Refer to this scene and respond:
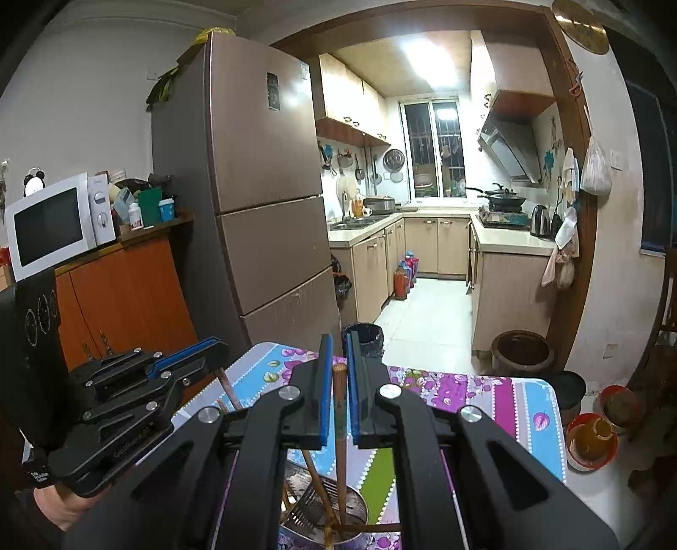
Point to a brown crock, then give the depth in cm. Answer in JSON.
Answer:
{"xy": [523, 351], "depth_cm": 120.4}

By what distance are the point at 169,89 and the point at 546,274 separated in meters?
1.996

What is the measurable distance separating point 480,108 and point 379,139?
1241 mm

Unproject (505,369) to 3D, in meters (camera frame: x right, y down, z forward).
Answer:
(0.825, 0.442, 1.047)

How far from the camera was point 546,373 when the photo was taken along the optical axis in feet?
3.081

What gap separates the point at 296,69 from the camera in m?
0.860

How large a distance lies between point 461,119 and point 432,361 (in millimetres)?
2877

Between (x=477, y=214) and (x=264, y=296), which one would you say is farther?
(x=477, y=214)

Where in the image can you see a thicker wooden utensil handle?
(339, 415)

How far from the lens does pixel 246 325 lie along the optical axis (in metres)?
0.845

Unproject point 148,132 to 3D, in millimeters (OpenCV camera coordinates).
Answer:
(-950, -734, 865)

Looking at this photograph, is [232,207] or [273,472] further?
[232,207]

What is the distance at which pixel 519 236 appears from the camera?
1365 mm

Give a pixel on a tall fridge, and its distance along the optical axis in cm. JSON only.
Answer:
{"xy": [271, 178], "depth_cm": 87.2}

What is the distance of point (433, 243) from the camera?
2785 millimetres

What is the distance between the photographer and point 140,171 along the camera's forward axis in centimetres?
88.6

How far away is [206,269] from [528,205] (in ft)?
7.072

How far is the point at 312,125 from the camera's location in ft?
3.370

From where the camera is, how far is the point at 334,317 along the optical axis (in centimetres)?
134.1

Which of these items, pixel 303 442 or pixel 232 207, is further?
pixel 232 207
